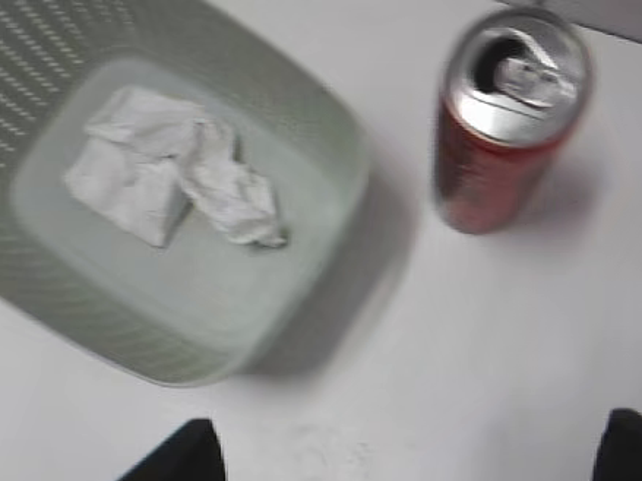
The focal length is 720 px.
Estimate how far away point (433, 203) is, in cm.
39.1
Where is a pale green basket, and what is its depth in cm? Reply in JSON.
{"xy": [189, 313], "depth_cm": 39.2}
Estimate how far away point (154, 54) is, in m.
0.398
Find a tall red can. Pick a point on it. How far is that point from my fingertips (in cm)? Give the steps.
Where the fingertips would meet: at (411, 474), depth ≈ 12.1 cm
Tall red can: at (518, 76), depth ≈ 25.9 cm
Forward = object depth - fingertip depth = 25.9 - 12.1 = 13.8 cm
Right of the fingertips ≈ 3.7 cm
Down from the fingertips ≈ -11.4 cm
Straight-line distance = √(forward² + right² + down²) = √(13.8² + 3.7² + (-11.4)²) = 18.3 cm
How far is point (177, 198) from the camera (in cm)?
38.9
